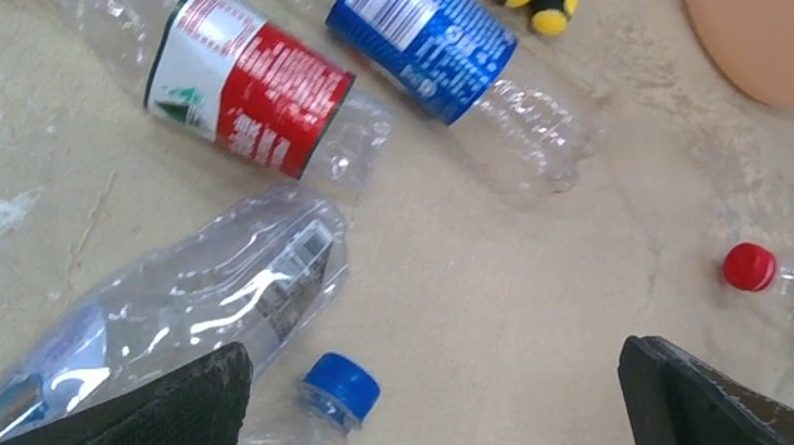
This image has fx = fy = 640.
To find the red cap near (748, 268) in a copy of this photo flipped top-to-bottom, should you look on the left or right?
Right.
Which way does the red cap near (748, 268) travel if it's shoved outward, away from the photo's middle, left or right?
Right.
